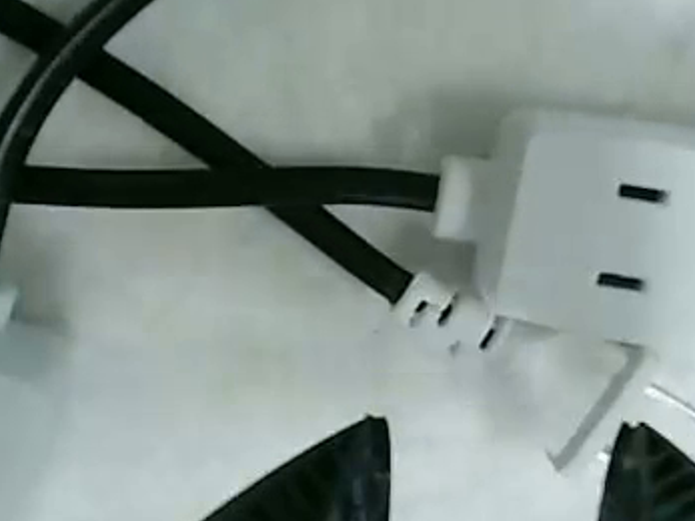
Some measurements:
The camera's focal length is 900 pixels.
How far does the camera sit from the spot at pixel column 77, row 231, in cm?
14.1 centimetres
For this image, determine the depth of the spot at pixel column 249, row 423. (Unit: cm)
14.8 centimetres
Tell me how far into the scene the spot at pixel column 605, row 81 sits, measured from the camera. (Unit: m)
0.136 metres
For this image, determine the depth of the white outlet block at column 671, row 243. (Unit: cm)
13.0 centimetres
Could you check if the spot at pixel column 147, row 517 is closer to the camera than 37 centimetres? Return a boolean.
True
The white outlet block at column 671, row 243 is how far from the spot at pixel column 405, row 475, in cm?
5.8 centimetres
